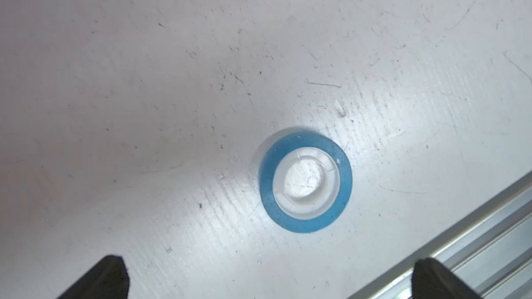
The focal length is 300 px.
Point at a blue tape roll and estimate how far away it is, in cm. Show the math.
Pixel: (304, 138)
Edges: (305, 131), (305, 232)
Apparent size = 232 - 131 = 101 px
Physical size: about 5.4 cm
Distance = focal length * physical size / apparent size = 300 * 5.4 / 101 = 16.0 cm
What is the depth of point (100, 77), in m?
0.153
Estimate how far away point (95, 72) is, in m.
0.152
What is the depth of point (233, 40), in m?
0.162
